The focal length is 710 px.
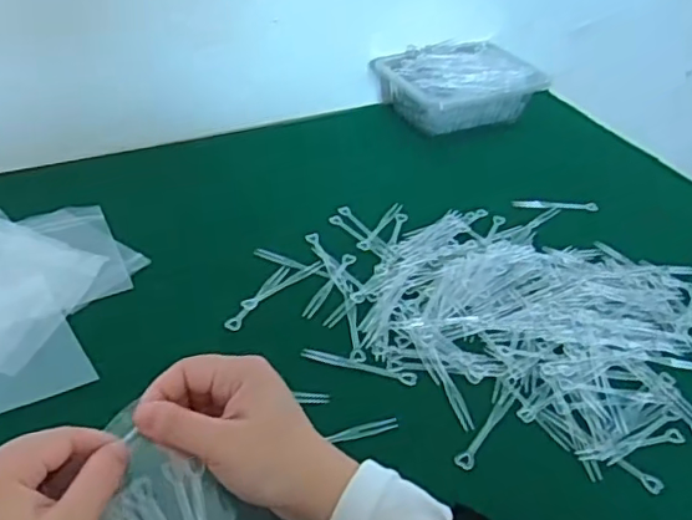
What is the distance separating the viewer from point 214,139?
0.77 meters

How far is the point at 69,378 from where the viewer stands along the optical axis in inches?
19.16

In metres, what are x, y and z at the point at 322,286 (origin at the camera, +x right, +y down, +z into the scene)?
(-0.019, 0.022, 0.589)

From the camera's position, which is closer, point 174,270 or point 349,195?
point 174,270

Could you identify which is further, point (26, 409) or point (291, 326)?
point (291, 326)

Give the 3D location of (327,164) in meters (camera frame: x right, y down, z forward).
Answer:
(-0.019, -0.098, 0.724)

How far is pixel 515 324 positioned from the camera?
1.836ft

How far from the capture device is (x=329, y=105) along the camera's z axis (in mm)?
807

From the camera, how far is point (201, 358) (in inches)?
15.47

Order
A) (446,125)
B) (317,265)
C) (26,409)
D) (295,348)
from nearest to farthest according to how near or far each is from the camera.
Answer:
(26,409)
(295,348)
(317,265)
(446,125)

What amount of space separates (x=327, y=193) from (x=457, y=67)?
9.14 inches

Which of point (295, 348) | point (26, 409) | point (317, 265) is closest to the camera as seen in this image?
point (26, 409)

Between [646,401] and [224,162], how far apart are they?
44.8cm

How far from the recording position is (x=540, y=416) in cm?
49.4

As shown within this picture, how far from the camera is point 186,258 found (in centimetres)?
59.6

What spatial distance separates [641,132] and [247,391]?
106.6cm

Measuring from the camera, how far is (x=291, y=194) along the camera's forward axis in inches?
26.84

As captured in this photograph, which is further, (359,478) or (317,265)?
(317,265)

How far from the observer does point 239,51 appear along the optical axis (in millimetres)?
754

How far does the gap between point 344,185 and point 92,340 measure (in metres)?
0.29

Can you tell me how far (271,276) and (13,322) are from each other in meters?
0.20

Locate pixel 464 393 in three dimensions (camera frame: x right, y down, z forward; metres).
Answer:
(0.085, 0.095, 0.506)

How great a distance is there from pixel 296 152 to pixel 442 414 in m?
0.35
